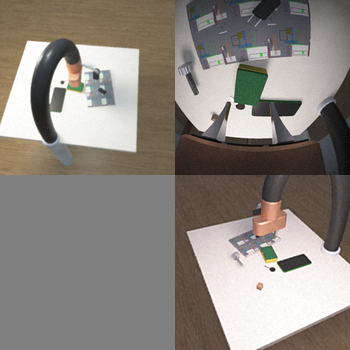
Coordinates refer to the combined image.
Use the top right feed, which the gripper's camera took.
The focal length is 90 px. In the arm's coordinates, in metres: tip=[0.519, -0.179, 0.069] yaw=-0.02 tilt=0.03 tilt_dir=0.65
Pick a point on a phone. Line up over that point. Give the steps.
Phone: at (280, 107)
Going straight down, the gripper lands at: (251, 83)
Gap right in the picture ≈ 0.080 m
Gap up in the picture ≈ -0.097 m
Picture right, in the arm's axes = (cos(yaw), sin(yaw)) = (cos(-0.02), sin(-0.02)) = (1.000, -0.020)
Picture up, in the arm's axes = (-sin(yaw), cos(yaw)) = (0.020, 1.000)
Move = gap right * picture right + gap up * picture up = 0.080 * (1.000, -0.020) + (-0.097) * (0.020, 1.000) = (0.078, -0.099) m
Target = tip + move = (0.519, -0.179) + (0.078, -0.099) = (0.597, -0.278) m
Length of the move = sqrt(0.078^2 + (-0.099)^2) = 0.126 m
Lined up before the move (within 0.02 m)? 0.126 >= 0.02, so no
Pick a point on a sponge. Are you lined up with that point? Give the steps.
Sponge: at (249, 84)
Going straight down, the gripper lands at: (251, 83)
Gap right in the picture ≈ -0.003 m
Gap up in the picture ≈ -0.003 m
Picture right, in the arm's axes = (cos(yaw), sin(yaw)) = (cos(-0.02), sin(-0.02)) = (1.000, -0.020)
Picture up, in the arm's axes = (-sin(yaw), cos(yaw)) = (0.020, 1.000)
Move = gap right * picture right + gap up * picture up = -0.003 * (1.000, -0.020) + (-0.003) * (0.020, 1.000) = (-0.003, -0.003) m
Target = tip + move = (0.519, -0.179) + (-0.003, -0.003) = (0.516, -0.182) m
Length of the move = sqrt((-0.003)^2 + (-0.003)^2) = 0.004 m
Lined up (within 0.02 m)? 0.004 < 0.02, so yes
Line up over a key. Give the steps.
Key: at (238, 105)
Going straight down, the gripper lands at: (251, 83)
Gap right in the picture ≈ -0.039 m
Gap up in the picture ≈ -0.092 m
Picture right, in the arm's axes = (cos(yaw), sin(yaw)) = (cos(-0.02), sin(-0.02)) = (1.000, -0.020)
Picture up, in the arm's axes = (-sin(yaw), cos(yaw)) = (0.020, 1.000)
Move = gap right * picture right + gap up * picture up = -0.039 * (1.000, -0.020) + (-0.092) * (0.020, 1.000) = (-0.041, -0.091) m
Target = tip + move = (0.519, -0.179) + (-0.041, -0.091) = (0.478, -0.270) m
Length of the move = sqrt((-0.041)^2 + (-0.091)^2) = 0.100 m
Lined up before the move (within 0.02 m)? 0.100 >= 0.02, so no
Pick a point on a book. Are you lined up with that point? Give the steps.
Book: at (240, 38)
Going straight down, the gripper lands at: (251, 83)
Gap right in the picture ≈ -0.017 m
Gap up in the picture ≈ 0.080 m
Picture right, in the arm's axes = (cos(yaw), sin(yaw)) = (cos(-0.02), sin(-0.02)) = (1.000, -0.020)
Picture up, in the arm's axes = (-sin(yaw), cos(yaw)) = (0.020, 1.000)
Move = gap right * picture right + gap up * picture up = -0.017 * (1.000, -0.020) + 0.080 * (0.020, 1.000) = (-0.015, 0.080) m
Target = tip + move = (0.519, -0.179) + (-0.015, 0.080) = (0.504, -0.099) m
Length of the move = sqrt((-0.015)^2 + 0.080^2) = 0.081 m
Lined up (within 0.02 m)? 0.081 >= 0.02, so no
